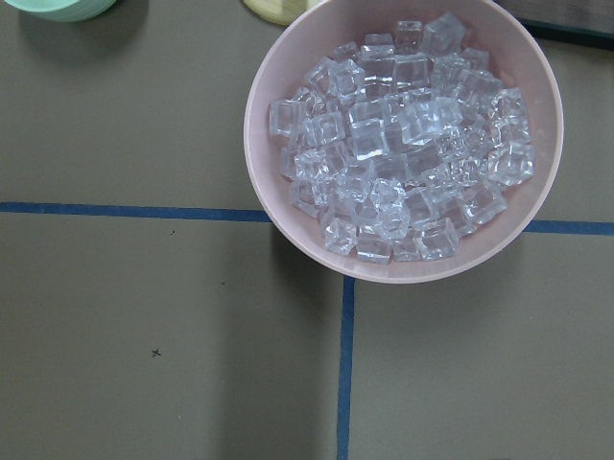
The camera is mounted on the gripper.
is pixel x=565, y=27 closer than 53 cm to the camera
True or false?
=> True.
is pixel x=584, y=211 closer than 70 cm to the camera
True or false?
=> True.
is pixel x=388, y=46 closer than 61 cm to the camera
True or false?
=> True.
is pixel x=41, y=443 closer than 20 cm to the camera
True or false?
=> False.
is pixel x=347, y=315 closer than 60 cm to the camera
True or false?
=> True.
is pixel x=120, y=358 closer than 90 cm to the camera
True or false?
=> True.
